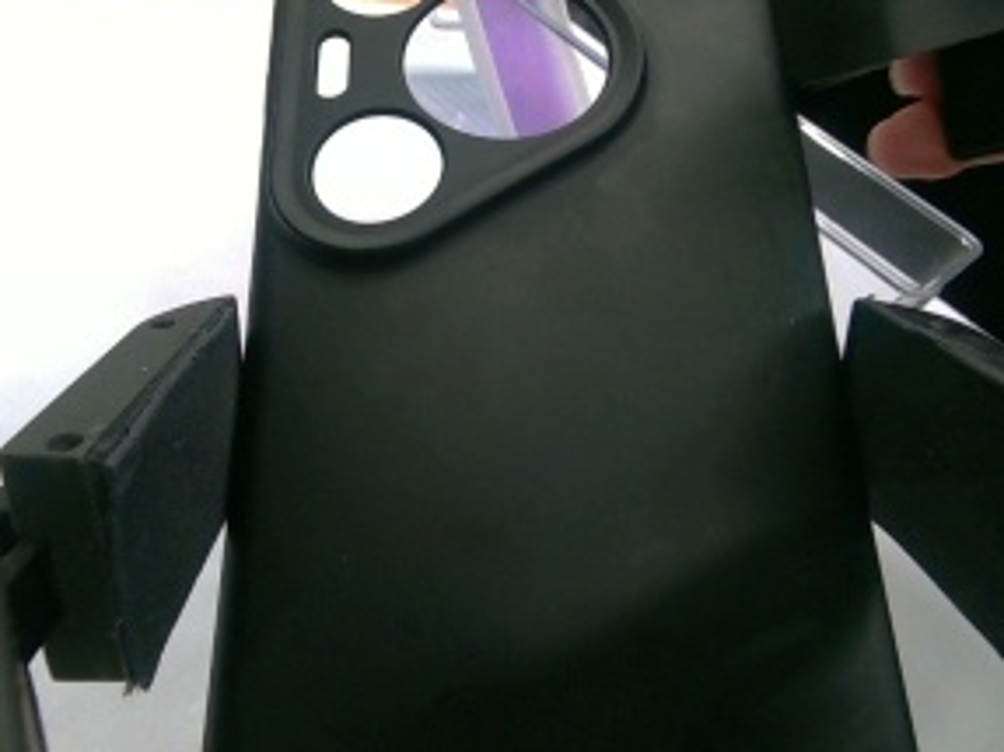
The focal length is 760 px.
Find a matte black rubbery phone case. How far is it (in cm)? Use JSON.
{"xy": [550, 564], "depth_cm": 8.8}
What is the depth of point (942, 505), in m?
0.08
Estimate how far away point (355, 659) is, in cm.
8.6
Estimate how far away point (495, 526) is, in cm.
8.9
